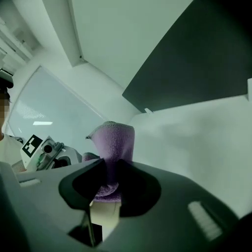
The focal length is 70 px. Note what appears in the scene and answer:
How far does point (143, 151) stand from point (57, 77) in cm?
132.4

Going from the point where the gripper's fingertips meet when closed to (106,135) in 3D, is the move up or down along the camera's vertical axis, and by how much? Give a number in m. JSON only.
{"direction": "up", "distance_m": 0.038}

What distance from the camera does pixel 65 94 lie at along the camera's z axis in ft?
2.446

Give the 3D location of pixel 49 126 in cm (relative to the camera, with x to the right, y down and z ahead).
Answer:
(-104.4, 0.9, 70.9)

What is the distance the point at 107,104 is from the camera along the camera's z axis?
2.914 feet

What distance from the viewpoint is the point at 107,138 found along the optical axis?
0.332ft

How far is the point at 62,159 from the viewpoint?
4.53 inches

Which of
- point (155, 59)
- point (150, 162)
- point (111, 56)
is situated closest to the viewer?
point (155, 59)

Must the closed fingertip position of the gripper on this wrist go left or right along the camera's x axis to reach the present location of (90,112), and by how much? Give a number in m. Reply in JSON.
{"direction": "left", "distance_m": 0.419}

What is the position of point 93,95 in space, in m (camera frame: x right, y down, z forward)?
(-0.393, -0.388, 0.832)

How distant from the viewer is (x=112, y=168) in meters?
0.095

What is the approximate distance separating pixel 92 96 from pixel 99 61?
0.420 metres

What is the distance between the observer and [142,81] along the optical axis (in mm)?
366

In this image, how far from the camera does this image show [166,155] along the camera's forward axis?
0.273 metres

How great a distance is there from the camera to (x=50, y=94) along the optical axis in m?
0.672

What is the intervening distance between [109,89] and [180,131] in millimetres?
885

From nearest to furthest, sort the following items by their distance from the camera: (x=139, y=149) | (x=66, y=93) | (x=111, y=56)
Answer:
(x=139, y=149) < (x=111, y=56) < (x=66, y=93)

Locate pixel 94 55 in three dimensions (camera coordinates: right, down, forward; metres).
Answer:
(-0.300, -0.757, 0.570)

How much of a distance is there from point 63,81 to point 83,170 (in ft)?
3.912

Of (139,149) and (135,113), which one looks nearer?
(139,149)

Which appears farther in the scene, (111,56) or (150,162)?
(111,56)

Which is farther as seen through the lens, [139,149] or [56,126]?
[56,126]

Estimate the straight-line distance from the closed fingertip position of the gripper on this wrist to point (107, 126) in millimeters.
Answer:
50

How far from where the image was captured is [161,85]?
308 millimetres

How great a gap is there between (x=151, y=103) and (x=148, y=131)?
0.618ft

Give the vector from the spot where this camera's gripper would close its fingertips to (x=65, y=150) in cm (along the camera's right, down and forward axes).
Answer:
(-10.1, 0.5, 2.0)

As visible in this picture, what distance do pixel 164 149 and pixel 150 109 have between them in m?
0.347
